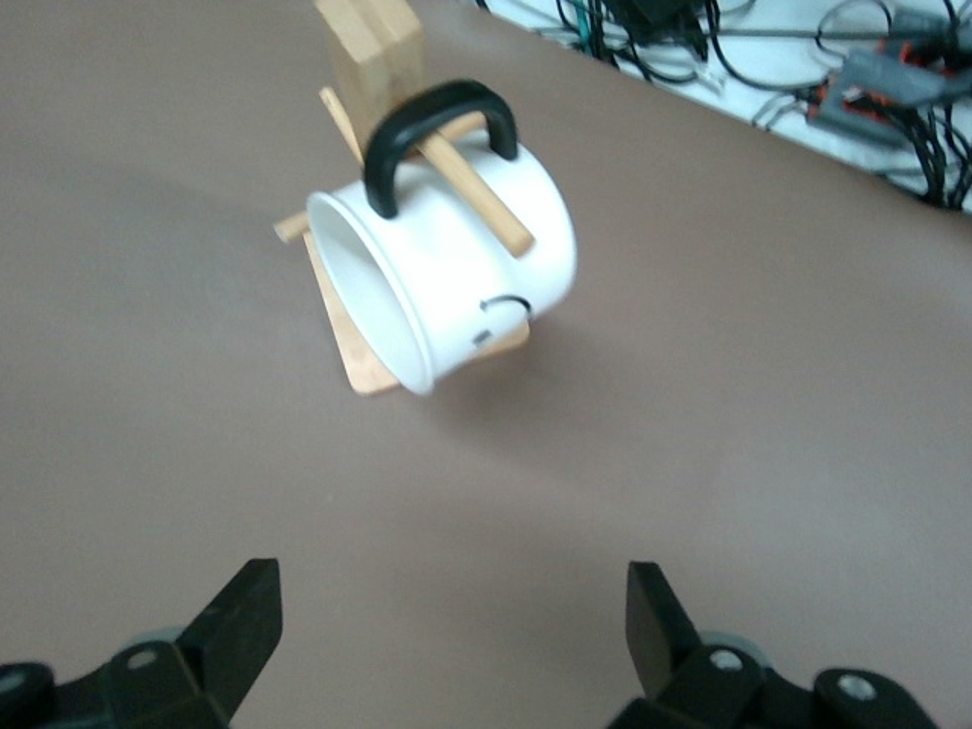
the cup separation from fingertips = 125 millimeters
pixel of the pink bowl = can't see any pink bowl
